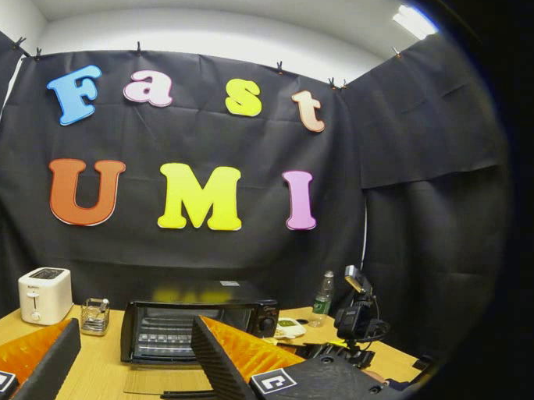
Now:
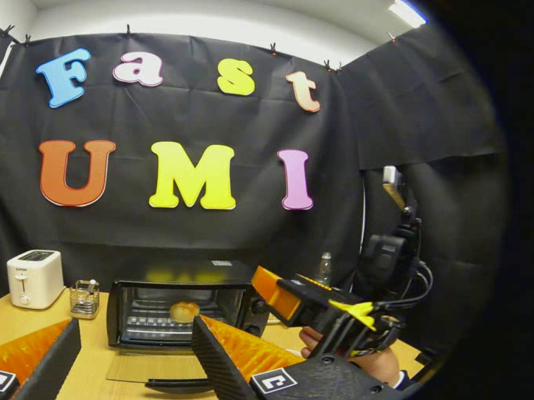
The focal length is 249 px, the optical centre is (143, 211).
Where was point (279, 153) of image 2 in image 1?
[284, 175]
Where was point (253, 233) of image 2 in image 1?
[258, 253]
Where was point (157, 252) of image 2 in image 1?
[164, 271]
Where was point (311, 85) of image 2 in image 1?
[315, 104]
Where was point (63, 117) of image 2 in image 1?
[73, 135]
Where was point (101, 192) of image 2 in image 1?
[111, 212]
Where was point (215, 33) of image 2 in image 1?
[223, 51]
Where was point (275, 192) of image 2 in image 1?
[280, 213]
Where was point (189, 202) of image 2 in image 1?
[196, 223]
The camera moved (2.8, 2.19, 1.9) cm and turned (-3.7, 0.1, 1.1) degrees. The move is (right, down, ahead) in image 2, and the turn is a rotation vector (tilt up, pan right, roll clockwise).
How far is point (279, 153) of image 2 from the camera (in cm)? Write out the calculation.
Match in image 1: (284, 175)
Lens distortion: too large to triangulate
Estimated depth ≈ 84.2 cm
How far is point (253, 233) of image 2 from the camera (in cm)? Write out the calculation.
Match in image 1: (258, 253)
Lens distortion: too large to triangulate
Estimated depth ≈ 84.5 cm
